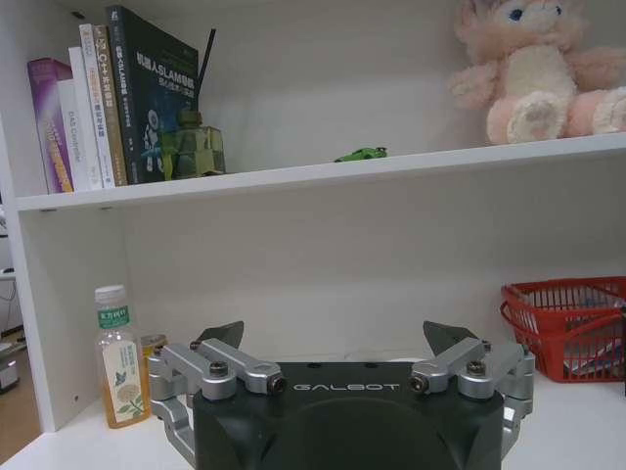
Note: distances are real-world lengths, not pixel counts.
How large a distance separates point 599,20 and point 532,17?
0.668 feet

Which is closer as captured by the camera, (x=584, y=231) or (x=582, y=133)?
(x=582, y=133)

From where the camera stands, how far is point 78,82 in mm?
557

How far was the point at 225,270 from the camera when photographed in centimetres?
76.0

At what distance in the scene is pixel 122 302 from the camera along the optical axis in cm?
56.7

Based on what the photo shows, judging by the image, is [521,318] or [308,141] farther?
[308,141]

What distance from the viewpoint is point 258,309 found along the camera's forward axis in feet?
2.50

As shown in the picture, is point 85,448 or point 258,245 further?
point 258,245

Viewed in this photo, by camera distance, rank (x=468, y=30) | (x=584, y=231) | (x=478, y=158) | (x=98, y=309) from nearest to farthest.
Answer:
(x=478, y=158)
(x=98, y=309)
(x=468, y=30)
(x=584, y=231)

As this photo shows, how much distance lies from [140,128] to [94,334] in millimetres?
364

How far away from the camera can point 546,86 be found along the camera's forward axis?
0.53m

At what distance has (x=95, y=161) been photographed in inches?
22.39

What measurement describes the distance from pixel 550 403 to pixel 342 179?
418mm

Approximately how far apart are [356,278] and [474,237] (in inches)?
9.09

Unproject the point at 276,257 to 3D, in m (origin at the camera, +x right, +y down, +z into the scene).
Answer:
(-0.073, 0.031, 0.747)

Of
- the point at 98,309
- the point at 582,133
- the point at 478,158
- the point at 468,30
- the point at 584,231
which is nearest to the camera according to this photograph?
the point at 478,158

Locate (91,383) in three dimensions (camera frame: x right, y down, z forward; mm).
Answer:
(-376, 241, 645)

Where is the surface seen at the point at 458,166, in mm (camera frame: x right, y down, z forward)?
(192, -98, 511)

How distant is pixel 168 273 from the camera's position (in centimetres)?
77.2

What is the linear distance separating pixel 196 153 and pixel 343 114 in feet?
0.90

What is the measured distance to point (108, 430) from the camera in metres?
0.56

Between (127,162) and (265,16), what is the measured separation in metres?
0.37

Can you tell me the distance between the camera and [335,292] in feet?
2.44
